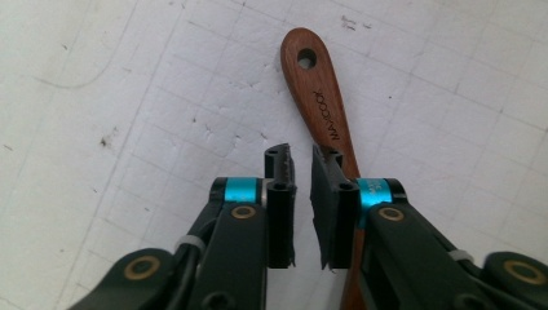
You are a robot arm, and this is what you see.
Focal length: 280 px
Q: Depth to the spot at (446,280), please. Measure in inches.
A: Close to 2.0 inches.
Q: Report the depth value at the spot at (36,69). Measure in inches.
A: Somewhere near 6.1 inches.
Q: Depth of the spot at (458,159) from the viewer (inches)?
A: Somewhere near 5.5 inches.
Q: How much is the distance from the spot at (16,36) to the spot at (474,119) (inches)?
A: They're about 9.8 inches apart.
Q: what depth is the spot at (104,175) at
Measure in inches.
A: Around 6.0 inches.
